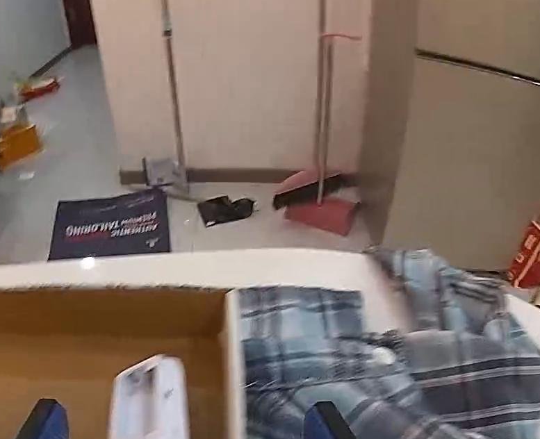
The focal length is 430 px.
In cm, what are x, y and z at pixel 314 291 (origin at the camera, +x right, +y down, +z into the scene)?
(2.9, 4.5, 27.3)

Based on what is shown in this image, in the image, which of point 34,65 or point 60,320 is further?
point 34,65

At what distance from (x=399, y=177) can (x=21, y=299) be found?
1.10m

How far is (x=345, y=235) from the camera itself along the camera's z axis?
1.48 metres

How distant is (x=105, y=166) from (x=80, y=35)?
8.772 ft

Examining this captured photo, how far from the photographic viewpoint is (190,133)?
5.102ft

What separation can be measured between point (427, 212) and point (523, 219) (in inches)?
14.46

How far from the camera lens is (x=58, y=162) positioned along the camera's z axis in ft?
6.10

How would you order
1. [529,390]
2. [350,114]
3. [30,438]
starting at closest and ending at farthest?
[30,438] < [529,390] < [350,114]

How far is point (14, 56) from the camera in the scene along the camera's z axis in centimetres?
271.6

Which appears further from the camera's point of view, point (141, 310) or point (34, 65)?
point (34, 65)

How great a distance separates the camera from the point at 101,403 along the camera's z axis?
0.631 ft

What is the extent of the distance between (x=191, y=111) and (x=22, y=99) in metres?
1.84

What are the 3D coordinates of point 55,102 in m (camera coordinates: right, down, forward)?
(-1.375, -0.840, 2.537)

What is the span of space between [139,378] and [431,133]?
107.0cm

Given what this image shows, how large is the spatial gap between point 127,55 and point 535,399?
150.9 centimetres

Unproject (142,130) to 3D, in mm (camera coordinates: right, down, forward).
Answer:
(-472, -352, 1561)

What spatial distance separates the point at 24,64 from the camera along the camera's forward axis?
2.87 metres

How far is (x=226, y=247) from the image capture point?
140.7 centimetres

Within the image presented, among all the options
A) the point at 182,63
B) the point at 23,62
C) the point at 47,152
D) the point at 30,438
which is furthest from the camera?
the point at 23,62

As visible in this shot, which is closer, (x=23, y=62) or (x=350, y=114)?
(x=350, y=114)

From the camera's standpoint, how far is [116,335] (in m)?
0.22

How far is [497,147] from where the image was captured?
1.08 meters
